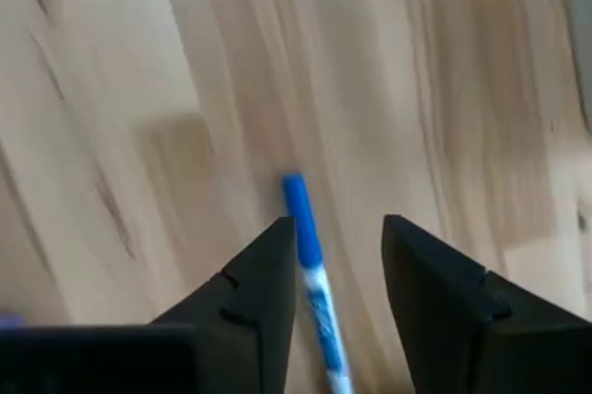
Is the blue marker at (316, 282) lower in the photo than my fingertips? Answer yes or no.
Yes.
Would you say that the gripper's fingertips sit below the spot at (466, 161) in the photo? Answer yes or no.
Yes.
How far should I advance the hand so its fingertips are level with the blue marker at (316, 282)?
84 mm forward.
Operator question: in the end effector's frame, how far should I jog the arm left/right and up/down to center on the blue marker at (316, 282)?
4 mm left, then 77 mm down.
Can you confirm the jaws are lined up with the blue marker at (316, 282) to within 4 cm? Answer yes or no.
No.
